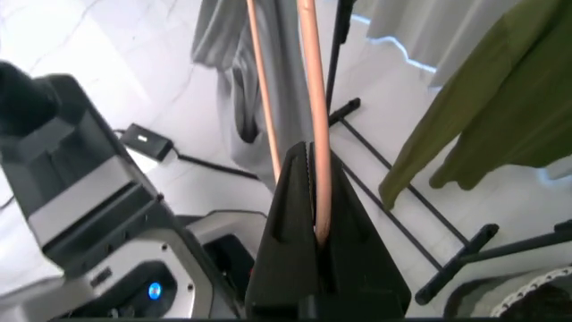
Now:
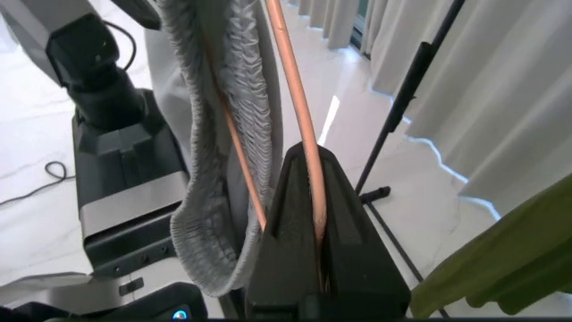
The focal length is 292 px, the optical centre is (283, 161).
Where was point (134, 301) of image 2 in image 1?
[106, 289]
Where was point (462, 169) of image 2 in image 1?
[429, 60]
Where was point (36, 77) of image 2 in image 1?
out of view
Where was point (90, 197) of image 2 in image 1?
[32, 207]
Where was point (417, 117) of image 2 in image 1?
[376, 15]
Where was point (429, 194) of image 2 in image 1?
[400, 94]
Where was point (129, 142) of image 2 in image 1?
[53, 140]
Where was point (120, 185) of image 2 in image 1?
[59, 187]
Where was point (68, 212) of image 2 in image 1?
hidden
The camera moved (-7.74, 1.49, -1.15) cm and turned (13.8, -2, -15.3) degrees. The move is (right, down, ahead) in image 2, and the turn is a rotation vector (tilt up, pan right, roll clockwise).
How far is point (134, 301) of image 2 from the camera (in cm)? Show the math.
Match in image 1: (106, 289)
Lens distortion: small
Corrected for the turn = (106, 289) rotated by (-13.8, 2, 15.3) degrees = (59, 320)
Parallax in x = 59 - 134 = -75 px
Pixels from centre = 59 - 283 = -224 px
Depth = (focal length * move right - pixels from centre * move ahead) / parallax = (292 * (-7.74) - (-224) * (-1.15)) / (-75) = (-2260.08 - 257.6) / (-75) = -2517.68 / (-75) = 33.6 cm
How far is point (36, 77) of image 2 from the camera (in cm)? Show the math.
Match in image 1: out of view, so can't triangulate
Estimated depth ≈ 157.0 cm
